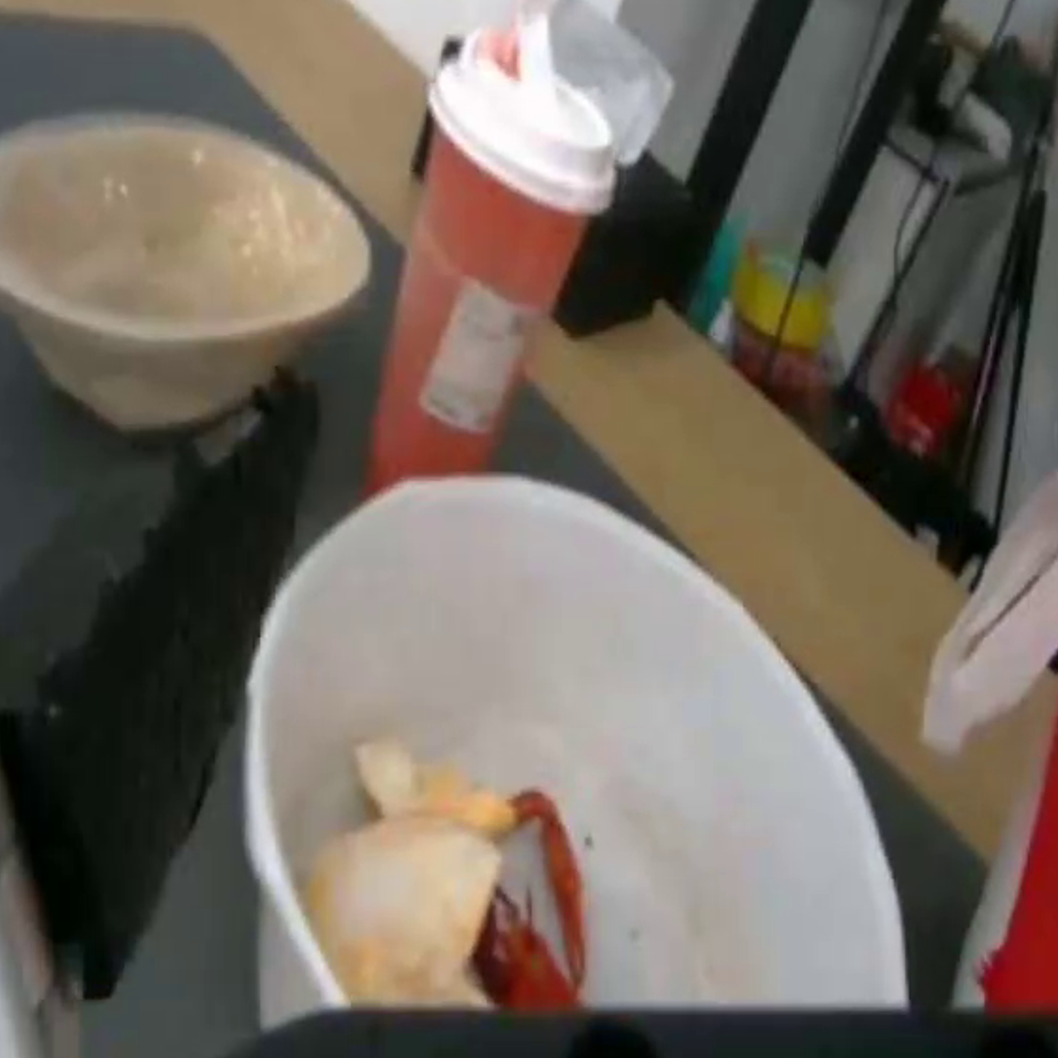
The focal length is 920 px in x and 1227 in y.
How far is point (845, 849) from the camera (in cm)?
35.4
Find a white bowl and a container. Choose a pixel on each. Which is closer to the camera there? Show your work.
White bowl: at (166, 257), depth: about 50.5 cm
Container: at (525, 149), depth: about 39.0 cm
Depths: 39.0 < 50.5
Closer: container
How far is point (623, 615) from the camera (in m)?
0.417
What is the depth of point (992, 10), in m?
2.309
